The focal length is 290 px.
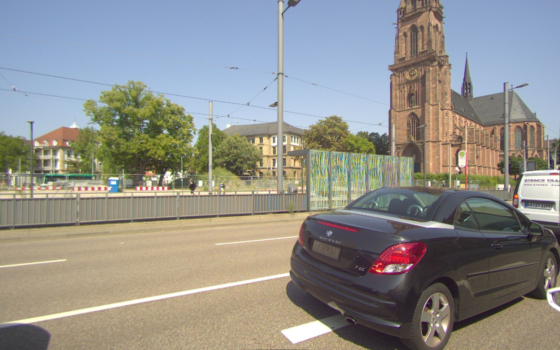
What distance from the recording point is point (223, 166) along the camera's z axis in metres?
77.8

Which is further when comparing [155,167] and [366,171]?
[155,167]

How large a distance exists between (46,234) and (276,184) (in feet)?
25.0

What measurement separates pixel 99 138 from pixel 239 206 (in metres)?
50.5

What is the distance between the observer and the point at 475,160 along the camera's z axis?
79.0 m

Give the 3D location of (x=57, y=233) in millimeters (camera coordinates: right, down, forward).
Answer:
(-6103, 1484, 7820)

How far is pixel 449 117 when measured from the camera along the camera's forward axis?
79.1 metres

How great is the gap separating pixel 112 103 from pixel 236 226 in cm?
5302

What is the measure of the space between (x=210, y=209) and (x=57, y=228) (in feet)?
14.6

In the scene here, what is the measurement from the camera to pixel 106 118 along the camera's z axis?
53.3 meters

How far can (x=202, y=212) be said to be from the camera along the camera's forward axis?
10.4 m

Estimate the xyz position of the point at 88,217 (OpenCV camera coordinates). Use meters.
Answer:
(-5.85, 1.18, 8.67)

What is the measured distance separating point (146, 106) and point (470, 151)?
257 feet

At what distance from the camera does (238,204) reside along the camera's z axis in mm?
11139

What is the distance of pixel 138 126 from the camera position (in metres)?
55.7

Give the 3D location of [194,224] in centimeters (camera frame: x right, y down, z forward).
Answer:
(-294, 152, 967)

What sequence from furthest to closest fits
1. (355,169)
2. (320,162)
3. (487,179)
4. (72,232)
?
(487,179), (355,169), (320,162), (72,232)

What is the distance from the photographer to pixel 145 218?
9.50 meters

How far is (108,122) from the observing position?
180 ft

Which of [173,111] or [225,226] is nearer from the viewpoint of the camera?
[225,226]

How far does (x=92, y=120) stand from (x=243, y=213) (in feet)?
190

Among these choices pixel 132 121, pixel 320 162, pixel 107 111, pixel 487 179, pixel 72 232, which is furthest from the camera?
pixel 487 179

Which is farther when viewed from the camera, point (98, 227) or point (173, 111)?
point (173, 111)
